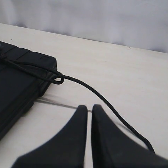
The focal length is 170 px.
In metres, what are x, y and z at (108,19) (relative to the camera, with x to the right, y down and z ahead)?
(0.089, -0.236, 0.618)

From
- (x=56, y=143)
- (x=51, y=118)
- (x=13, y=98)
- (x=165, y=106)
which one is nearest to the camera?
(x=56, y=143)

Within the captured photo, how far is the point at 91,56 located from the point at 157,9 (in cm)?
27.4

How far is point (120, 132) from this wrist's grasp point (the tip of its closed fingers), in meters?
0.042

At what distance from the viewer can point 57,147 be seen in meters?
0.066

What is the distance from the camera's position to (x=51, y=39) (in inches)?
24.97

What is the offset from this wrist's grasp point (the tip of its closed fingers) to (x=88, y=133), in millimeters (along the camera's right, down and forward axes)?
(7, 62, 203)

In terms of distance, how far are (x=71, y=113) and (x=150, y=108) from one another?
18.5 centimetres

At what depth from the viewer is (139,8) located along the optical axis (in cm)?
58.4

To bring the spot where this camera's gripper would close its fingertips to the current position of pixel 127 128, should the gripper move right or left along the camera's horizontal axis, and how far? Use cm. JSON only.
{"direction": "right", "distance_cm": 8.4}

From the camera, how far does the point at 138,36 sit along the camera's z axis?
2.112 ft

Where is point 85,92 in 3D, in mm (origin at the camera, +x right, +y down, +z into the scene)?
(3, 21, 420)

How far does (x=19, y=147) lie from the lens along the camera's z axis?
286 millimetres

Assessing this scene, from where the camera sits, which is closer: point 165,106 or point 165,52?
point 165,106

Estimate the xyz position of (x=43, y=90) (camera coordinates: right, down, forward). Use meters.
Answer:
(-0.090, 0.014, 0.382)

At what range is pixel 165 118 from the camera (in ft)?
1.263

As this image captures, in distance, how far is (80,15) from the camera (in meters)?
0.624

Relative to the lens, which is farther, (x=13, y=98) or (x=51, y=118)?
(x=51, y=118)

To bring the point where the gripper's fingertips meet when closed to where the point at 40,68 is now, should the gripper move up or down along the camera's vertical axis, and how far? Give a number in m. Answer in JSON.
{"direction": "up", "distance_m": 0.061}

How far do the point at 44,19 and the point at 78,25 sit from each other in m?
0.130

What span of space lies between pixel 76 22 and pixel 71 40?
0.069 metres

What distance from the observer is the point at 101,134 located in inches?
3.16

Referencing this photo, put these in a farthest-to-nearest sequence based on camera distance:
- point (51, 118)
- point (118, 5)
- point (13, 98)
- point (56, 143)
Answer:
1. point (118, 5)
2. point (51, 118)
3. point (13, 98)
4. point (56, 143)

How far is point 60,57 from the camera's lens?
53.8 centimetres

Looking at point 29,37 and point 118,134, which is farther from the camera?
point 29,37

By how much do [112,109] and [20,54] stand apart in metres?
0.236

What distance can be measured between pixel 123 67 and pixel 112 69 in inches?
1.65
